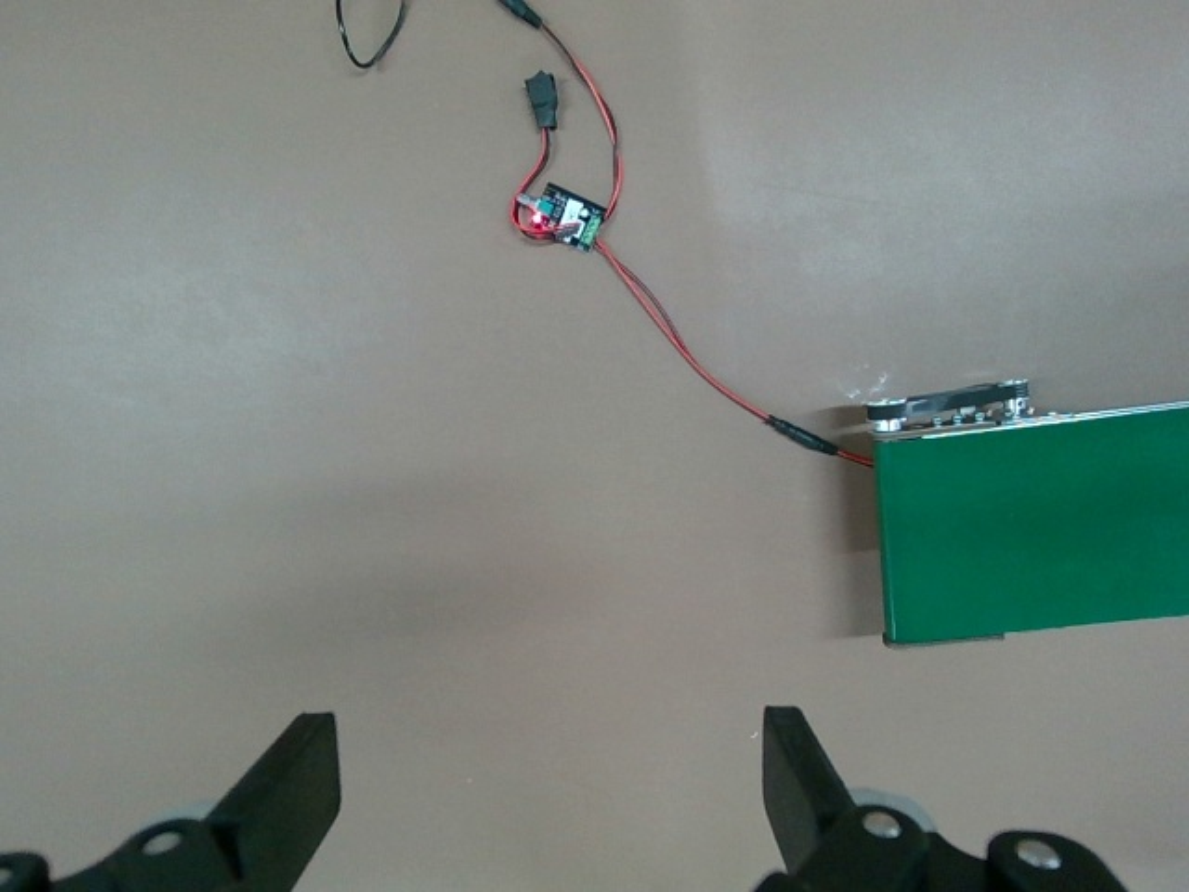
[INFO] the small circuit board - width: 5 centimetres.
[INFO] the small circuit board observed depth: 54 centimetres.
